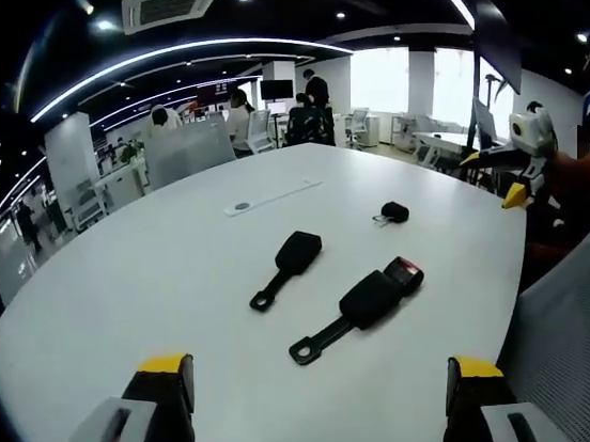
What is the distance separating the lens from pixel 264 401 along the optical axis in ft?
0.560

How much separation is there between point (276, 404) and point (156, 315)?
0.229 meters

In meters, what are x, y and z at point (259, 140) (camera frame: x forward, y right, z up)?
(2.614, -0.447, 0.985)

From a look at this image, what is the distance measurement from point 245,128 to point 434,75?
3.986m

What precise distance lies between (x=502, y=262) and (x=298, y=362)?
402 millimetres

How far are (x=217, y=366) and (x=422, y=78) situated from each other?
5.385 m

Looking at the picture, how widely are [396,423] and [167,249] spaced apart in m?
0.498

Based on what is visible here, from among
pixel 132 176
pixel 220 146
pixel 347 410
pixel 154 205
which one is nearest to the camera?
pixel 347 410

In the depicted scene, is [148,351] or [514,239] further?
[514,239]

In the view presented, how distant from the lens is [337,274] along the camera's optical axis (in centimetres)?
32.0

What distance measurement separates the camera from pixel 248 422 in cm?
15.0

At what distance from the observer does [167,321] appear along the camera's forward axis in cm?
26.9

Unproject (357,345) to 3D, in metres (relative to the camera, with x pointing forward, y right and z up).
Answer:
(0.217, 0.068, -0.138)

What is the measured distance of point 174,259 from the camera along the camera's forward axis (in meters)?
0.399

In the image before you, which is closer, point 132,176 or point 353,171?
point 353,171

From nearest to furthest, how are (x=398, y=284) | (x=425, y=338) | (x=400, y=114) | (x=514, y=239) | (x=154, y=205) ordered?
(x=425, y=338) < (x=398, y=284) < (x=514, y=239) < (x=154, y=205) < (x=400, y=114)

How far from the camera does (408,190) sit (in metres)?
0.567

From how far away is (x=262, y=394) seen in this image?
17.8 cm

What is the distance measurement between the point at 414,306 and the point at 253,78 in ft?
24.277

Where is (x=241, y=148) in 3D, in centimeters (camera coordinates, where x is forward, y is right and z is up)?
(253.7, -64.5, 85.9)

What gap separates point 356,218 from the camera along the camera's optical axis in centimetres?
45.7

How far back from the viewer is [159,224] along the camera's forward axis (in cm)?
55.1

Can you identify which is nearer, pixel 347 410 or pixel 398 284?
pixel 347 410
